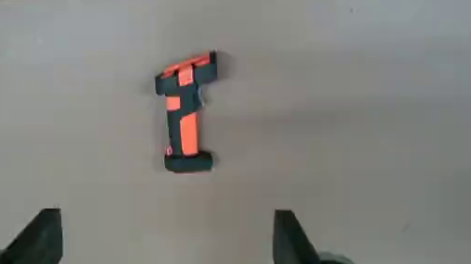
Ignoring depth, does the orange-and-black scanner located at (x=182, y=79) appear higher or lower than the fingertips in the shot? higher
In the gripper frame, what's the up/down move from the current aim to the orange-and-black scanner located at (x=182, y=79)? up: 30mm
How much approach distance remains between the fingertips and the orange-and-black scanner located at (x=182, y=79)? 399mm
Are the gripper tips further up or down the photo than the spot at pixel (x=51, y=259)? up
